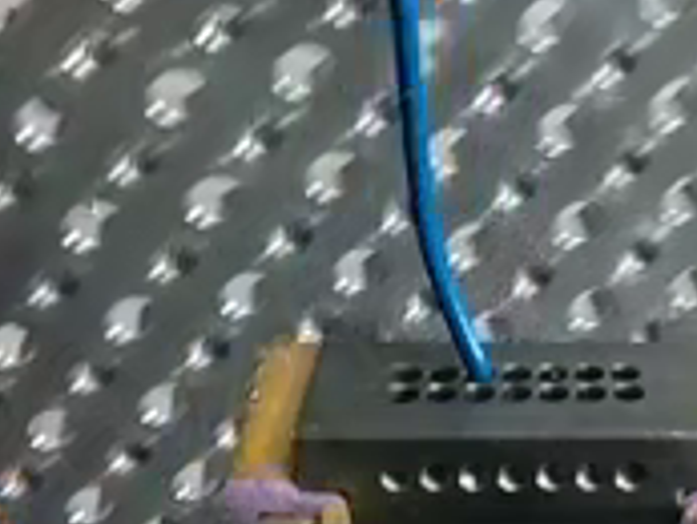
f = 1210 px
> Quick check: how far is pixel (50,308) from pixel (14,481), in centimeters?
4.0 centimeters.
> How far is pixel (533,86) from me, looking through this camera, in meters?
0.196 meters.
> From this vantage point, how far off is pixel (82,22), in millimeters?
186 millimeters.
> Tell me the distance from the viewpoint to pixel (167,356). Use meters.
0.221 meters.
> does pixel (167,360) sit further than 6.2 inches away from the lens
Yes.
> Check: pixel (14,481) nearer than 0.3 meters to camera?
Yes.
